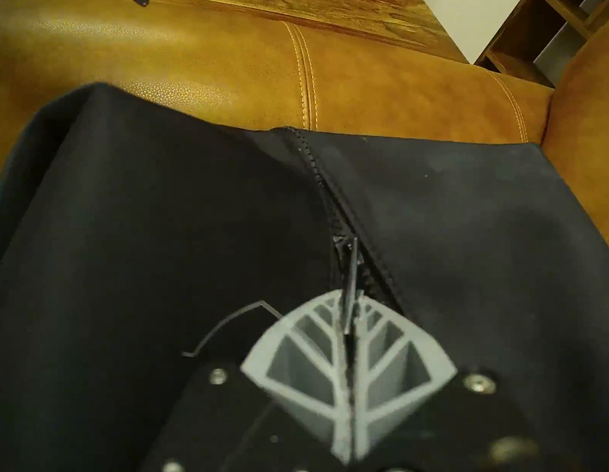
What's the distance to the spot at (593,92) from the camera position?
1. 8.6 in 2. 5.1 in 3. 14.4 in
3
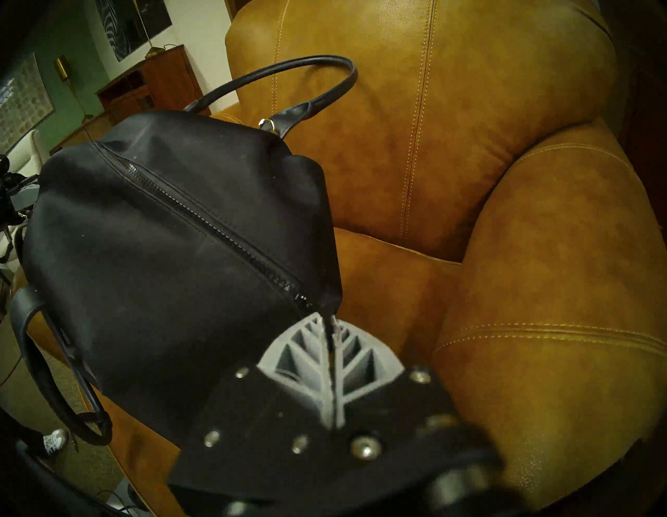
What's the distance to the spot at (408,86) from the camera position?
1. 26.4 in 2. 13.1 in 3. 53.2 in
2
